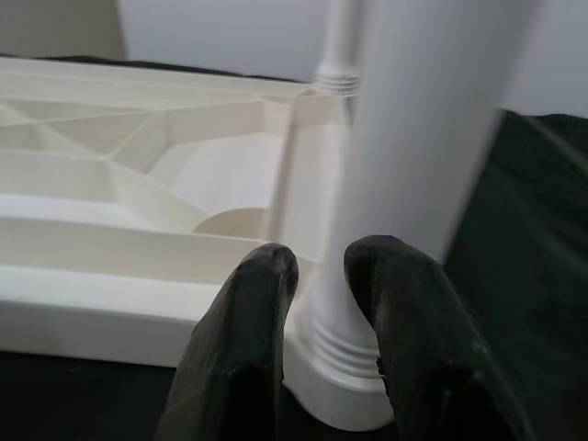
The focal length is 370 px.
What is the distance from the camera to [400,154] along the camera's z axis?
0.294 feet

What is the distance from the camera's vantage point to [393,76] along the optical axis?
8.4 cm

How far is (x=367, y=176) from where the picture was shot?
0.10 metres

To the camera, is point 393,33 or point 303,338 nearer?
point 393,33

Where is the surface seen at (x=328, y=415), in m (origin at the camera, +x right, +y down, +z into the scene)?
(0.012, 0.064, 0.120)

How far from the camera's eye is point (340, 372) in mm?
114

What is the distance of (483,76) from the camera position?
8.2cm

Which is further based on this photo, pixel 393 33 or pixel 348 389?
pixel 348 389

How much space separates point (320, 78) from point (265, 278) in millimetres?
283

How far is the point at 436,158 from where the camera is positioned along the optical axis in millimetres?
89

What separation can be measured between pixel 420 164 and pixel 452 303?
38 mm

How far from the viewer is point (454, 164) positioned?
0.09 m

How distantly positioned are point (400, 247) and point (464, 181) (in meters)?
0.03

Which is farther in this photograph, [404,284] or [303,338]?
[303,338]

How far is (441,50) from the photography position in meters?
0.08

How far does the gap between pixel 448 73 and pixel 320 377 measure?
9.3 centimetres

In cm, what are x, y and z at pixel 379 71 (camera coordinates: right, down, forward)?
(2.0, -3.4, 8.6)

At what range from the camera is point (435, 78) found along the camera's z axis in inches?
3.19

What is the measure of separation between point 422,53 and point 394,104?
0.040ft

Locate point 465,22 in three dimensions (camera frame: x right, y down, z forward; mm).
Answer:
(36, -41, 76)

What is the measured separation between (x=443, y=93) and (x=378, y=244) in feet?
0.12
